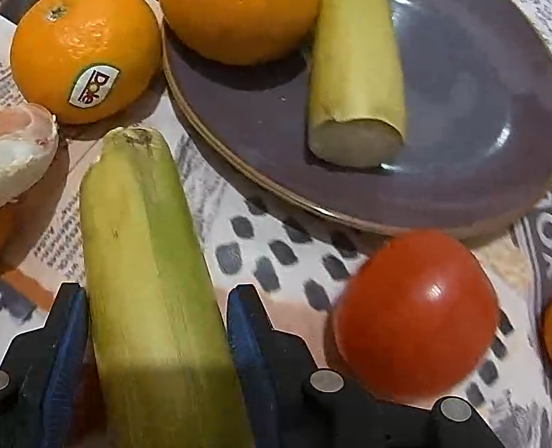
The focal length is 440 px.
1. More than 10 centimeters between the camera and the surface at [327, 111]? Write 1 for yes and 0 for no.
1
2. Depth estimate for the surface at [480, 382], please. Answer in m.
0.140 meters
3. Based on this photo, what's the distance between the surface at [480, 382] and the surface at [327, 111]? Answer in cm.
10.9 centimeters
